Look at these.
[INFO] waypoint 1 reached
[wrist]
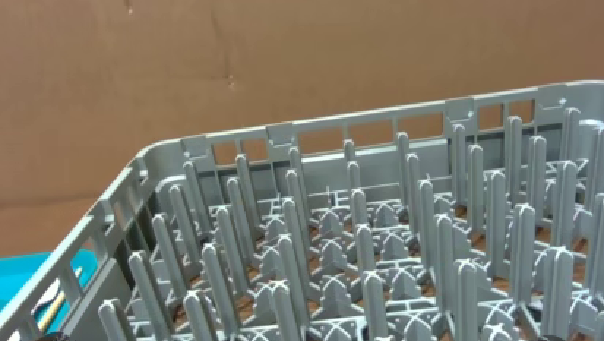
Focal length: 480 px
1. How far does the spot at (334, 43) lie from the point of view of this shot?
Roughly 0.568 m
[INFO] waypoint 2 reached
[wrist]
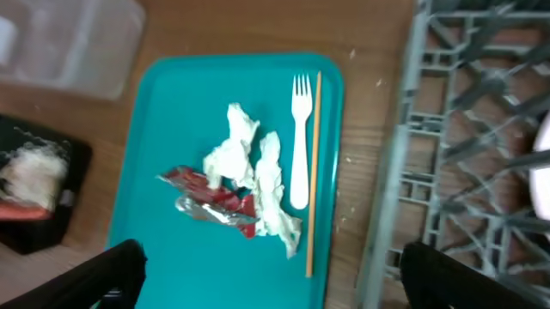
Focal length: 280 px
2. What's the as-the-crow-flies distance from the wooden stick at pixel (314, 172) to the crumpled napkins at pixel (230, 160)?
Roughly 0.097 m
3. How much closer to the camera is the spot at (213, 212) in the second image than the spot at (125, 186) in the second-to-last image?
0.137 m
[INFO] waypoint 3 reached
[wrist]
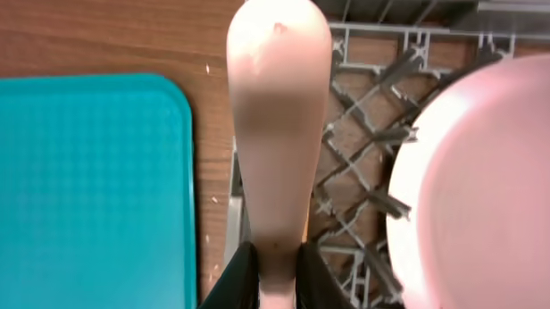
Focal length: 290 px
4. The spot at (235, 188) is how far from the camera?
Roughly 0.189 m
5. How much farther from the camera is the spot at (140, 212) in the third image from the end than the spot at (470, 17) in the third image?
0.215 m
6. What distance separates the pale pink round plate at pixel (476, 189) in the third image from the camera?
Roughly 0.248 m
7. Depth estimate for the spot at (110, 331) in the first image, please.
Roughly 0.294 m
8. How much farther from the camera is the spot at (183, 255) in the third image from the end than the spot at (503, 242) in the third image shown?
0.221 m
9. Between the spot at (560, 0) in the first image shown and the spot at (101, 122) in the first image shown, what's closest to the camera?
The spot at (560, 0) in the first image shown
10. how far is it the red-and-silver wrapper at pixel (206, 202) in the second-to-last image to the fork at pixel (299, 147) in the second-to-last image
Roughly 0.123 m
